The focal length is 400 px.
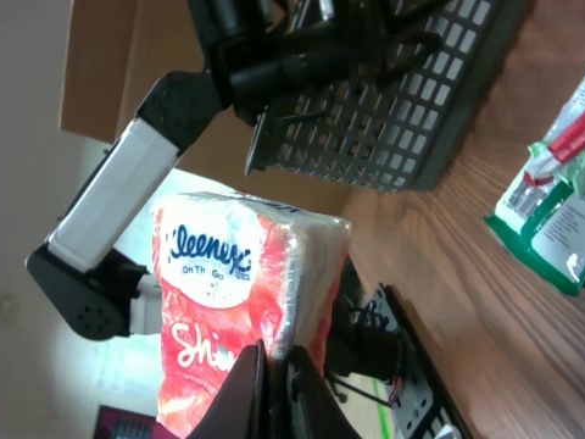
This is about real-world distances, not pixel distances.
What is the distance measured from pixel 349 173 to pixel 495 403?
1.097ft

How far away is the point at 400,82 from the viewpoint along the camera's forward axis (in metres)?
0.531

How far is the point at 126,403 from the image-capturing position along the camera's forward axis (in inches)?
124.24

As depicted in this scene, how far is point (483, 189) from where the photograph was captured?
1.591 feet

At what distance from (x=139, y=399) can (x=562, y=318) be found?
11.370ft

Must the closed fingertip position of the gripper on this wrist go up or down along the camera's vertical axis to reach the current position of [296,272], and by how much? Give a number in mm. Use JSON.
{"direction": "up", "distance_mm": 23}

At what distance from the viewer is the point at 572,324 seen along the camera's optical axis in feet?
1.061

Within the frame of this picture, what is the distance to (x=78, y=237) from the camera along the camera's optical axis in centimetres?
39.3

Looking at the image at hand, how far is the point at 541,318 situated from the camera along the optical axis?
352 mm

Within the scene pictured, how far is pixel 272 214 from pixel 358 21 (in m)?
0.275

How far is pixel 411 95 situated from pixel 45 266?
489mm

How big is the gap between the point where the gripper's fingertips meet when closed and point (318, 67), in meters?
0.305

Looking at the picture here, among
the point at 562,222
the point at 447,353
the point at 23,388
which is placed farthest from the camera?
the point at 23,388

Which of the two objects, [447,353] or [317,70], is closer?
[317,70]

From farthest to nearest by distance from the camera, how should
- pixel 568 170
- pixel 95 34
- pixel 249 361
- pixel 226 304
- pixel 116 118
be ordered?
pixel 116 118
pixel 95 34
pixel 568 170
pixel 226 304
pixel 249 361

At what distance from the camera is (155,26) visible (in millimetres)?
883

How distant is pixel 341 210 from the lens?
1.017 metres

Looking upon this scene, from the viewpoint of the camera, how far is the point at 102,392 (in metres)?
3.121

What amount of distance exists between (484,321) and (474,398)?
0.251 feet

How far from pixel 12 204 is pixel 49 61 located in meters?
1.006

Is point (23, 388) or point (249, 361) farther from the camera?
point (23, 388)

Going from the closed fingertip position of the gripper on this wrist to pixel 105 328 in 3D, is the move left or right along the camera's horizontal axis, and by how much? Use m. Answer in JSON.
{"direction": "left", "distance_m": 0.198}

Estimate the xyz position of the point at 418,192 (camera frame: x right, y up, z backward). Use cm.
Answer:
(20.3, 4.4, -64.5)

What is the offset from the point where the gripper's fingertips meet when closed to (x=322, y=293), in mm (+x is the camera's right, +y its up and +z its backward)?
(12, 15, -9)

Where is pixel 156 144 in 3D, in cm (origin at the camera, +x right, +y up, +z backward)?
(-12.7, 7.0, -36.2)

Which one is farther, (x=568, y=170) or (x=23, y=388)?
(x=23, y=388)

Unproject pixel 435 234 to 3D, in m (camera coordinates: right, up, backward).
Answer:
(0.199, -0.021, -0.560)
